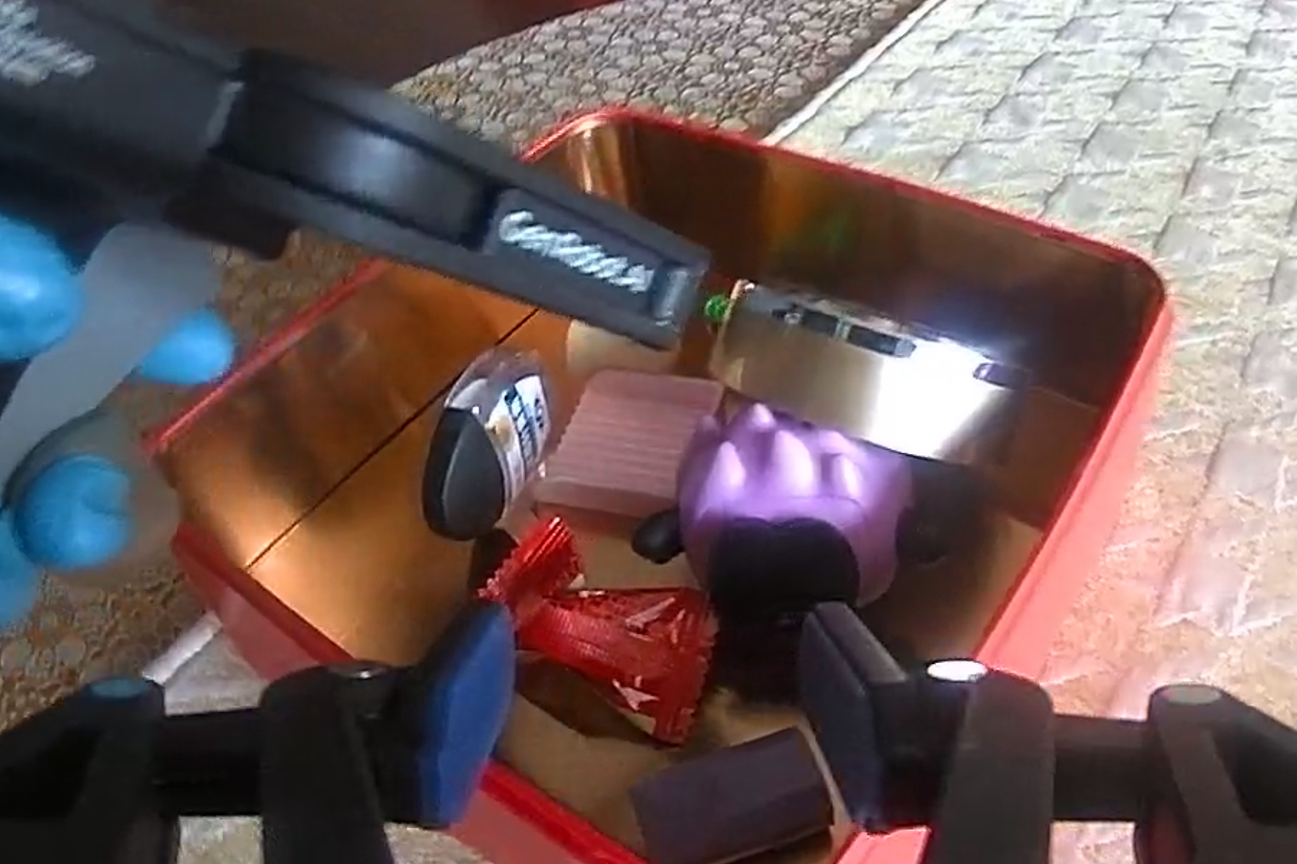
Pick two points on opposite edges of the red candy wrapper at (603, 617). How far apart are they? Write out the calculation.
Actual size: about 5.4 cm
Edges: (506, 553), (707, 685)
Size in pixels = sqrt((707 - 506)^2 + (685 - 553)^2) = 240 px
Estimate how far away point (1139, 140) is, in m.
0.385
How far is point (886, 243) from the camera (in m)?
0.282
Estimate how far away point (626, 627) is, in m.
0.221
